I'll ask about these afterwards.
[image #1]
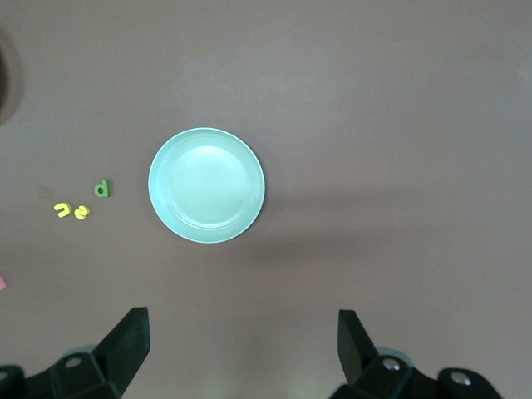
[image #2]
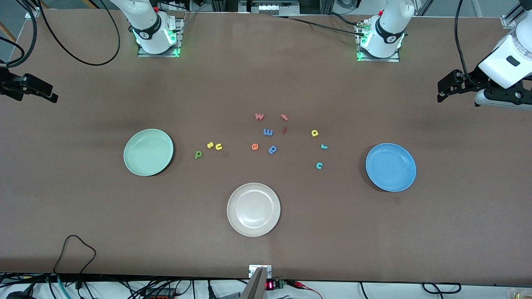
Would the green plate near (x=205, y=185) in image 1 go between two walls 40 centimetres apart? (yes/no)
yes
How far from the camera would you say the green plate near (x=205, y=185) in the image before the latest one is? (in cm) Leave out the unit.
56.5
